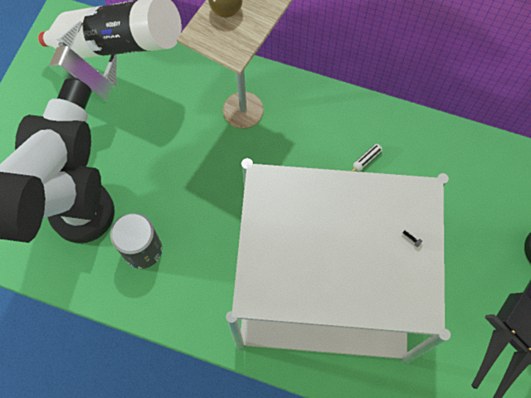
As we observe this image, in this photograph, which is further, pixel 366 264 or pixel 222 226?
pixel 222 226

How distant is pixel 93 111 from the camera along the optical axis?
1.342 metres

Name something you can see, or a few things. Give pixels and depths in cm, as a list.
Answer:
- can [136,240]: 113.2 cm
- bottle [119,28]: 114.2 cm

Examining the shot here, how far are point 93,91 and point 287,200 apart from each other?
0.451m

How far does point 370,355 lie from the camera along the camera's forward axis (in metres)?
1.159

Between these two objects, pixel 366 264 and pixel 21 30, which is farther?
pixel 21 30

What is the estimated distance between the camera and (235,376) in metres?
1.874

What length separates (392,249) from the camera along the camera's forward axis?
0.949 metres

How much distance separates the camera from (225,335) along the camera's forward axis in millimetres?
1184

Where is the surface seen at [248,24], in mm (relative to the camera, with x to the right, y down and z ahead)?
(-27, -274, 1042)

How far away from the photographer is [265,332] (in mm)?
1174

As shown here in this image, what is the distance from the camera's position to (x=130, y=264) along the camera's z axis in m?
1.204

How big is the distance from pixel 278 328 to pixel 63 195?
43.5 cm

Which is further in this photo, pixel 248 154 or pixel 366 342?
pixel 248 154

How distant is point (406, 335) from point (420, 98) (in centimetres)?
69.3

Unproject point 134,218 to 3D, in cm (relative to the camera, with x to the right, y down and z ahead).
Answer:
(-22.6, 3.4, 114.6)

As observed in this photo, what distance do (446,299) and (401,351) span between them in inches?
5.17

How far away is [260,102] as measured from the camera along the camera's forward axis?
133.9cm
